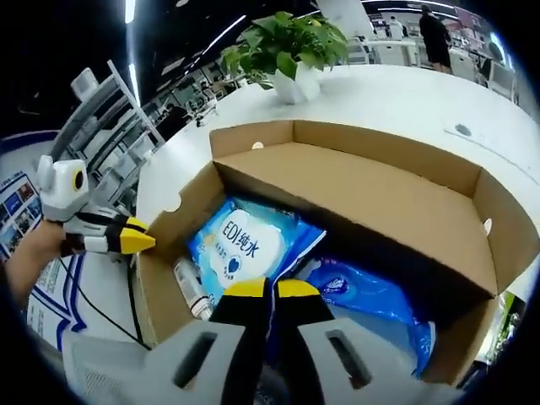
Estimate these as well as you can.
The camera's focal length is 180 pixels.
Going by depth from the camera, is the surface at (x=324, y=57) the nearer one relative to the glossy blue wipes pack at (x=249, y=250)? nope
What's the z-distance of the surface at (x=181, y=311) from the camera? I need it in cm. 14.2 centimeters, roughly.
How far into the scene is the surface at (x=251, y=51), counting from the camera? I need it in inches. Its depth is about 13.6 inches.
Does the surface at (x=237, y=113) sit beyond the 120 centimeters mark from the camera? nope
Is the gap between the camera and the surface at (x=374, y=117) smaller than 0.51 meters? yep
